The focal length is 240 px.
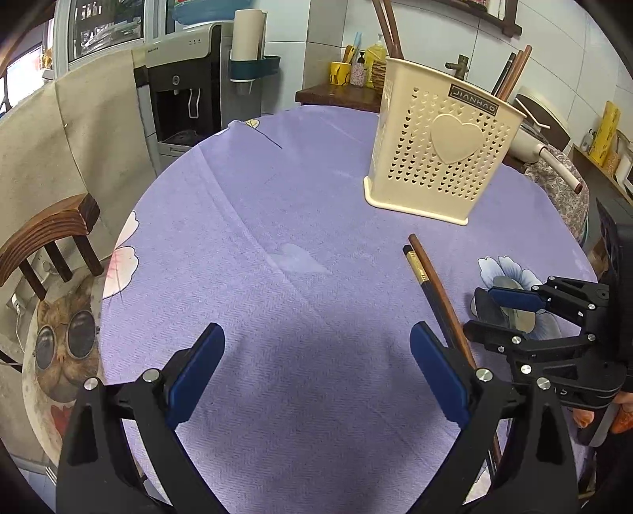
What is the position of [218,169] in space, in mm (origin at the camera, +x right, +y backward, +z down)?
(-123, -276, -109)

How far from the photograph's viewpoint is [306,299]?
0.172 meters

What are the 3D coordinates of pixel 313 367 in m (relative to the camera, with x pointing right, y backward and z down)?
(-0.002, -0.140, 0.069)

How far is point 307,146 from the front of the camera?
1.094 ft

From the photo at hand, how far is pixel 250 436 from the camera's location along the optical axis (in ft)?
0.350

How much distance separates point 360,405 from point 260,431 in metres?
0.061

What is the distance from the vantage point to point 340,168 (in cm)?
29.9

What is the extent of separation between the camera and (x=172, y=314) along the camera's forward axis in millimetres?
150

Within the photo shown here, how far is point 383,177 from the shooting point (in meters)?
0.230

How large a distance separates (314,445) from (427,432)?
0.072 metres

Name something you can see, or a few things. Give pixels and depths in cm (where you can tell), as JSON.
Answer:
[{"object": "holder", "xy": [439, 158], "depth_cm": 20.0}, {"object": "water dispenser", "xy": [186, 87]}, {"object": "cat-print seat", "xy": [67, 344]}, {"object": "round table", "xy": [237, 197], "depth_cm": 24.1}, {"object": "chopsticks", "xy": [431, 285], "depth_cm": 18.8}, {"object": "wooden chair", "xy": [52, 237]}]

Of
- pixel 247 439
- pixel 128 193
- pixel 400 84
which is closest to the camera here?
pixel 247 439

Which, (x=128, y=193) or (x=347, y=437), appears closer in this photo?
(x=347, y=437)

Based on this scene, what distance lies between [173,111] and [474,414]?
0.977m

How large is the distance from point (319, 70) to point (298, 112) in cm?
52.6

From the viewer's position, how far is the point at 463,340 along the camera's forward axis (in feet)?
0.496

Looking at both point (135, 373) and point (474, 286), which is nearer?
point (135, 373)

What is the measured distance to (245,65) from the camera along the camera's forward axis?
0.503 m
